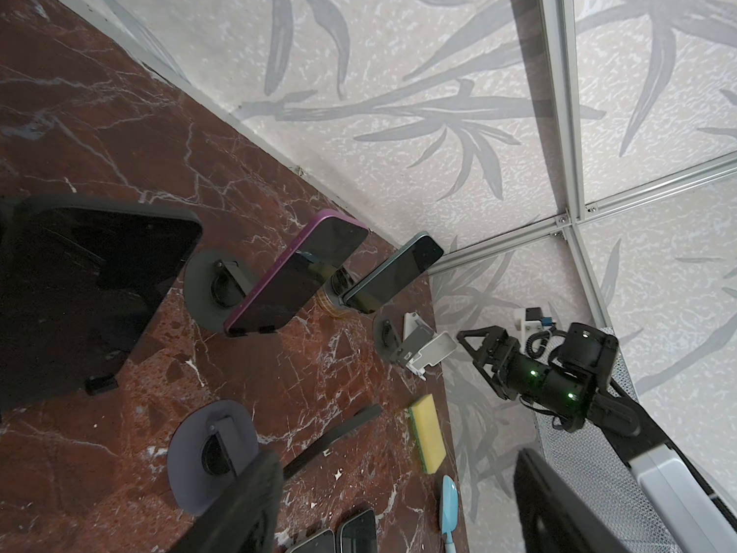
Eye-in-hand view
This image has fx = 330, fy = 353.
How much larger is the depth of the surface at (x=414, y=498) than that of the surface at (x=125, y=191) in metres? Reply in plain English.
With the surface at (x=125, y=191) set to zero depth, the surface at (x=414, y=498) sits at 0.24 m.
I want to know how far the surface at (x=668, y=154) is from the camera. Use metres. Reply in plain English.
The photo places the surface at (x=668, y=154) at a depth of 0.60 m.
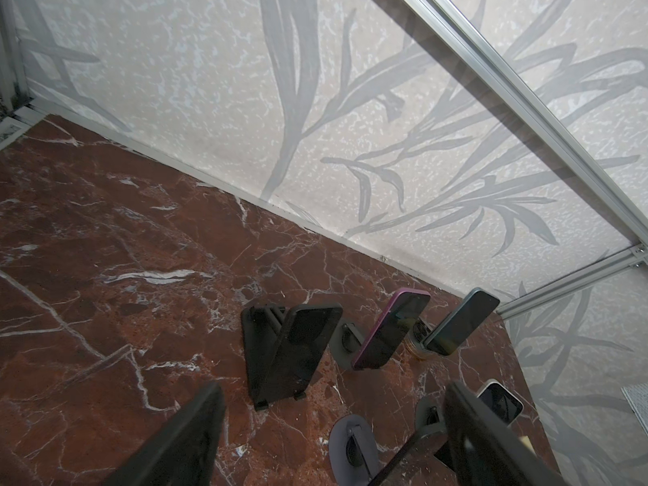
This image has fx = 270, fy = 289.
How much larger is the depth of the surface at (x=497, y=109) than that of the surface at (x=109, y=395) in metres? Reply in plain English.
With the surface at (x=109, y=395) set to zero depth, the surface at (x=497, y=109) sits at 0.14 m.
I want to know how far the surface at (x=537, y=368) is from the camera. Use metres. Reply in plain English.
The photo places the surface at (x=537, y=368) at a depth of 0.74 m.
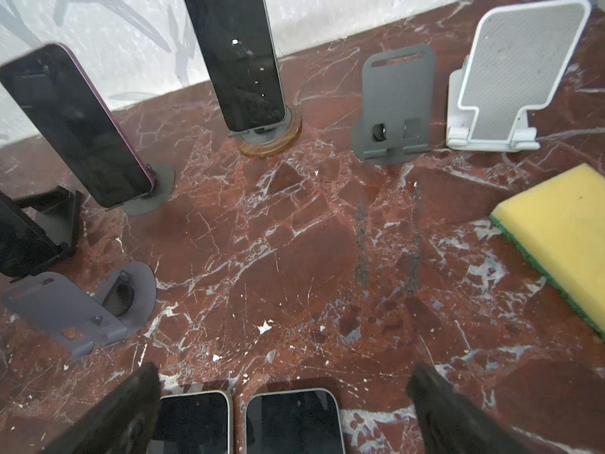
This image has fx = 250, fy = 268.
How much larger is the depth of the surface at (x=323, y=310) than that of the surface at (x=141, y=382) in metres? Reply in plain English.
With the surface at (x=141, y=382) set to zero depth, the surface at (x=323, y=310) sits at 0.15 m.
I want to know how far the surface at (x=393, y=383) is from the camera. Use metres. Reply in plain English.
The photo places the surface at (x=393, y=383) at a depth of 0.19 m.
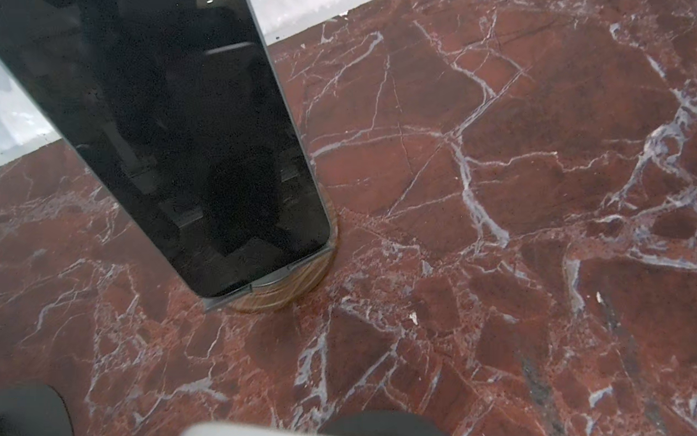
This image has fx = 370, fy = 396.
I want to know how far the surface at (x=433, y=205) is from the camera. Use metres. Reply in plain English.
The photo places the surface at (x=433, y=205) at a depth of 0.24 m.
